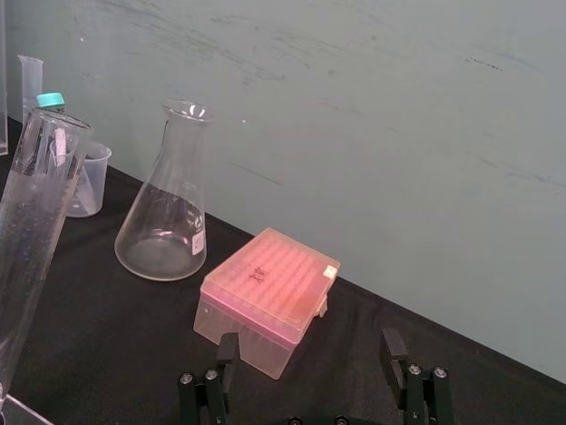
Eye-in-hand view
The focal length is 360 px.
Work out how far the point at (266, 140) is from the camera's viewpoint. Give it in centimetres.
67.2 cm.
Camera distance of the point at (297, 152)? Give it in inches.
25.9 in.
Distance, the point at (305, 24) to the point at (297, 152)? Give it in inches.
8.3 in.
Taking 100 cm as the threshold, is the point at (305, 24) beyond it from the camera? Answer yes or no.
No.
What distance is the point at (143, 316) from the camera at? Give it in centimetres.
28.4 cm.
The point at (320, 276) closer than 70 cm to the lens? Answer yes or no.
Yes.
